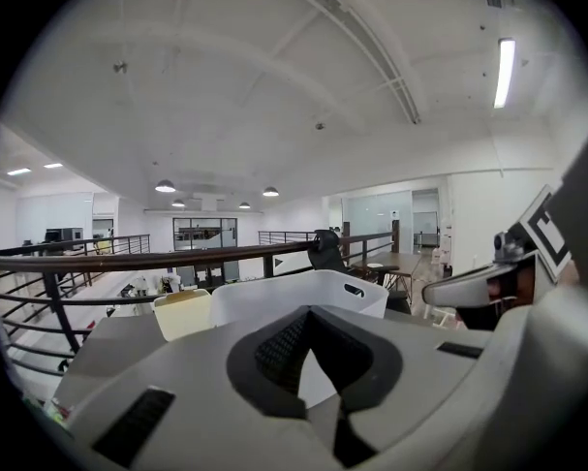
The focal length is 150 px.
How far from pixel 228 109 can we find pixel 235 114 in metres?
0.210

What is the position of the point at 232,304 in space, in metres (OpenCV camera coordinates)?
(-0.153, 0.172, 0.331)

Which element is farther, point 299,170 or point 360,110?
point 299,170

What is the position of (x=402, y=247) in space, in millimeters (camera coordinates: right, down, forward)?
(3245, 372, 3739)

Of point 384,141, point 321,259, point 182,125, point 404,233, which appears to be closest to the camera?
point 321,259

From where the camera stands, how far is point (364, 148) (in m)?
3.040

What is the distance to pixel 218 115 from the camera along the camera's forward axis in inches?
89.93

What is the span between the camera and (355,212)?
15.365ft

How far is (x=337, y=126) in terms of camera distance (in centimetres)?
291.1

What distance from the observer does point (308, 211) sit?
477.1 cm

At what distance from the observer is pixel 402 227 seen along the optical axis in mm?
3719

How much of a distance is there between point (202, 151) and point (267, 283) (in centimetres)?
436.6

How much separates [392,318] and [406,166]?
3.370 m

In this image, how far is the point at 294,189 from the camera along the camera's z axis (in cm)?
475.0

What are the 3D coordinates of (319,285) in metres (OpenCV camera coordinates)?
(0.081, 0.163, 0.455)

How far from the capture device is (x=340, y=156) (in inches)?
137.99

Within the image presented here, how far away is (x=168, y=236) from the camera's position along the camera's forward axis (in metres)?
5.050

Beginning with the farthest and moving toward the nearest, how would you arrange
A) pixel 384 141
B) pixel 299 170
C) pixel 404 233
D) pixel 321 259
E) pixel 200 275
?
pixel 200 275
pixel 299 170
pixel 404 233
pixel 384 141
pixel 321 259

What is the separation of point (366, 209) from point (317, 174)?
1971mm

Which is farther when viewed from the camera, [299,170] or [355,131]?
[299,170]

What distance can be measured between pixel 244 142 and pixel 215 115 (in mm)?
1073

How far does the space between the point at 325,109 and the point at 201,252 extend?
333.9 cm
